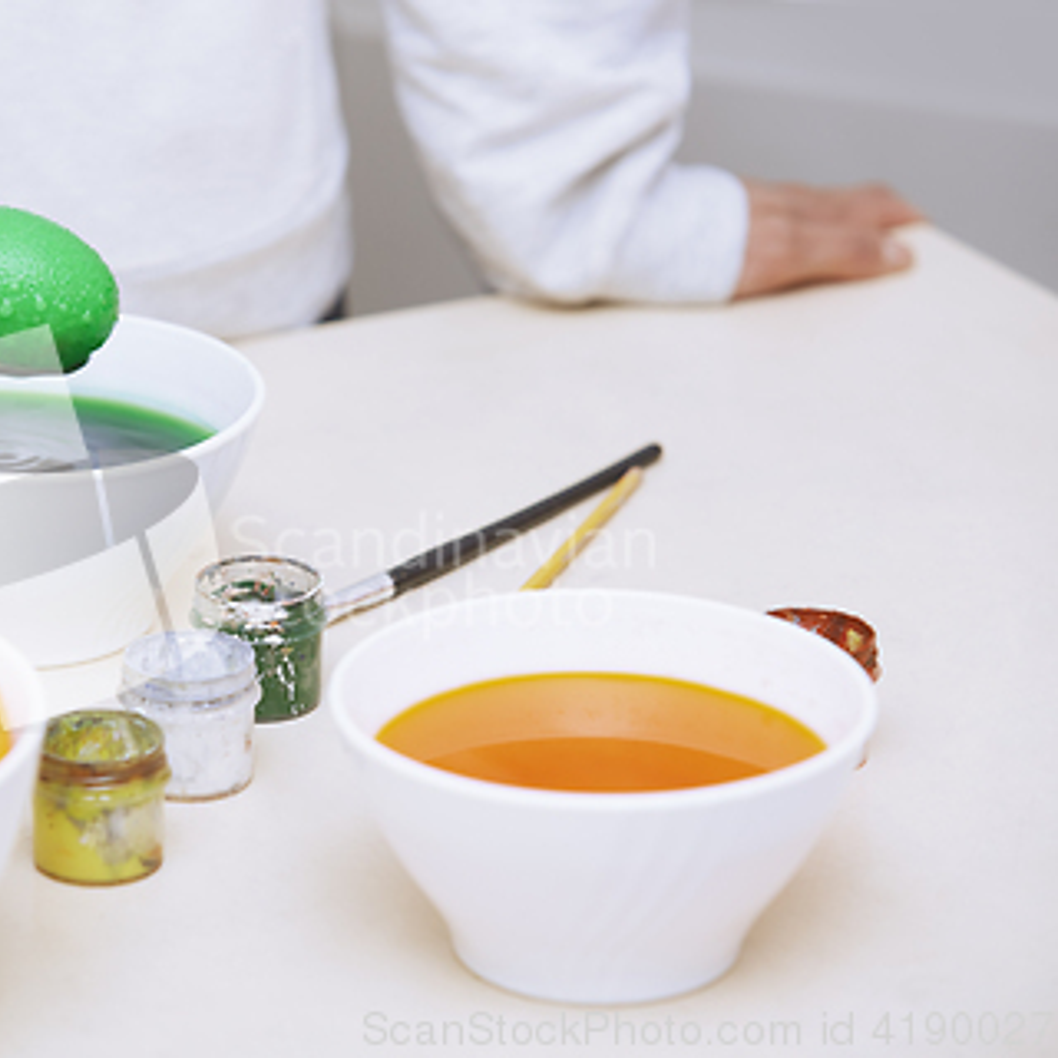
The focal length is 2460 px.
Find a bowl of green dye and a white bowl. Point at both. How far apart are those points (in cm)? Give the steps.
Bowl of green dye: at (28, 477), depth ≈ 67.1 cm
White bowl: at (603, 844), depth ≈ 54.3 cm
Gap in the image plane ≈ 16.1 cm
Depth gap = 67.1 - 54.3 = 12.8 cm
Total distance = sqrt(gap in the image plane^2 + depth gap^2) = sqrt(16.1^2 + 12.8^2) = 20.6 cm
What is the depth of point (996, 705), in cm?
70.5
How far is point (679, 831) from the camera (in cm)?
54.1
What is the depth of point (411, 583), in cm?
76.9
